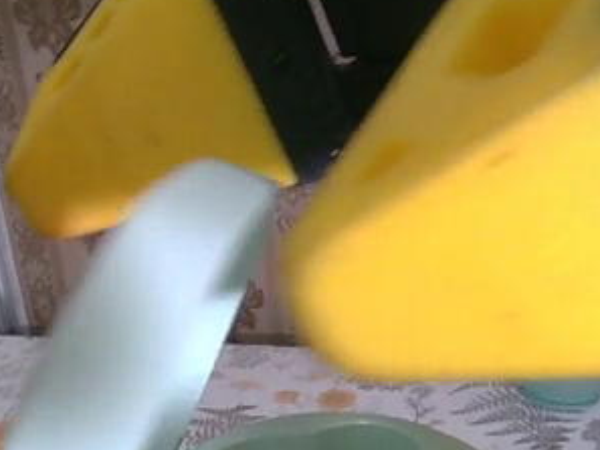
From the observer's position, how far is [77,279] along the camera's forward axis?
0.803 m

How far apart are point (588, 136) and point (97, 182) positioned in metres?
0.116

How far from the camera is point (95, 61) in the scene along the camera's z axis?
0.508 feet

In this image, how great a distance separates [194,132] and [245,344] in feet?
2.004

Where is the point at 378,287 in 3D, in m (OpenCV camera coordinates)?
(0.007, 0.005, 0.066)

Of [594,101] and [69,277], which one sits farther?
[69,277]

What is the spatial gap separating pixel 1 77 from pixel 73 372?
2.504 feet

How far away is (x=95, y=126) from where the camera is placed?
0.511ft

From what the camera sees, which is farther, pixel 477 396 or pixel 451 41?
pixel 477 396

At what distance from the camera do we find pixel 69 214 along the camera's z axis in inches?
6.08

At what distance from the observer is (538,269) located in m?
0.063

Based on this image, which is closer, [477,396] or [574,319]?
[574,319]

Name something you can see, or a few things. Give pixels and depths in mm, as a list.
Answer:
- lid (100,426): 57 mm

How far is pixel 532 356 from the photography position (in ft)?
0.219

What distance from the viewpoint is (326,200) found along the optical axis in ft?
0.228

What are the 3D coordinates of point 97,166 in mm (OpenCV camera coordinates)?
(-39, -11, 157)

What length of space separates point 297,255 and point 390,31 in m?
0.112

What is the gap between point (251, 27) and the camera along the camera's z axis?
0.173 m
